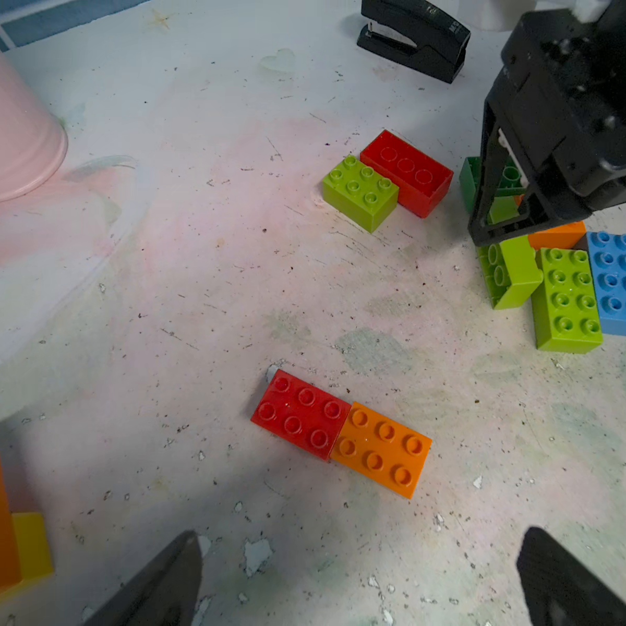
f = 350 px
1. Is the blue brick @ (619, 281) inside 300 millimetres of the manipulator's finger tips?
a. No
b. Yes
b
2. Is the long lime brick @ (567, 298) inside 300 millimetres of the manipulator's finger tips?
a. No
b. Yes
b
